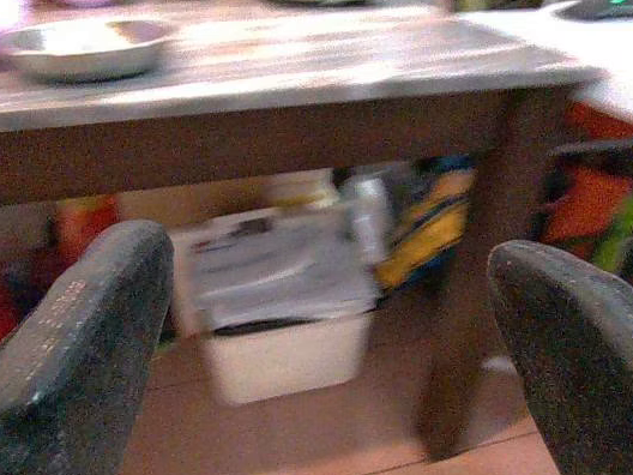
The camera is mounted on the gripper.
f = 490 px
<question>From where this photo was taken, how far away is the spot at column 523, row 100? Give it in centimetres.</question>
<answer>48.7 centimetres</answer>
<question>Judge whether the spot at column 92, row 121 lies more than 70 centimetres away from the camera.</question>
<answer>no</answer>
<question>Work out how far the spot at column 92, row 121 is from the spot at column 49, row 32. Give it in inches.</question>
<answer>6.7 inches</answer>
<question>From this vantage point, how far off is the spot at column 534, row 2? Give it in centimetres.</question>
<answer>83.6 centimetres</answer>
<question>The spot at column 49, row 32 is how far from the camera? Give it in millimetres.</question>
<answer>460 millimetres</answer>
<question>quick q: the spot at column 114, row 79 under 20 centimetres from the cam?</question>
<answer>no</answer>
